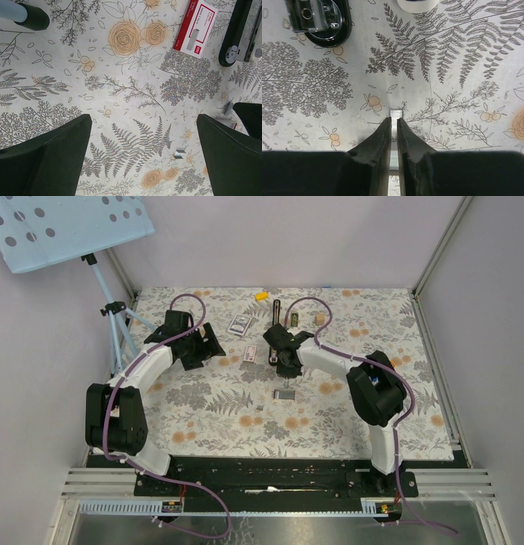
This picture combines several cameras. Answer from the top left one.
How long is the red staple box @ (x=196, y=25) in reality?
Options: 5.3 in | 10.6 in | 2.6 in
2.6 in
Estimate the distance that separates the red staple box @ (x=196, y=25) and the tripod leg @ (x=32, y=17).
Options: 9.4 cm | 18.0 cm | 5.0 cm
18.0 cm
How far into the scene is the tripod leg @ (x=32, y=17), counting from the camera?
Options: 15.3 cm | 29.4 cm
15.3 cm
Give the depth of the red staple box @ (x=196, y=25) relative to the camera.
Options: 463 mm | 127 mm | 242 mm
242 mm
